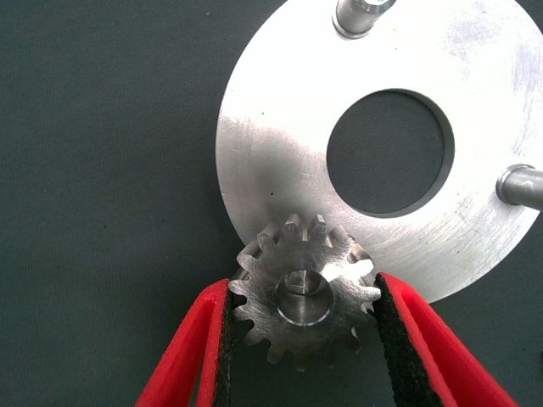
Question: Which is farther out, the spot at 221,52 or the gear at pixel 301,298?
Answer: The spot at 221,52.

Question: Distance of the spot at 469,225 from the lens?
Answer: 0.14 m.

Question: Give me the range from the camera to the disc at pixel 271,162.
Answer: 0.13 m.

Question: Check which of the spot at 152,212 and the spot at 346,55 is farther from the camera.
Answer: The spot at 152,212.

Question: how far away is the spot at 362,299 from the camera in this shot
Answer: 0.09 m.

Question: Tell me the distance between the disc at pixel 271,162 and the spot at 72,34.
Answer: 0.09 m.

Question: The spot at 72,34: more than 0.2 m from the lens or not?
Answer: No.

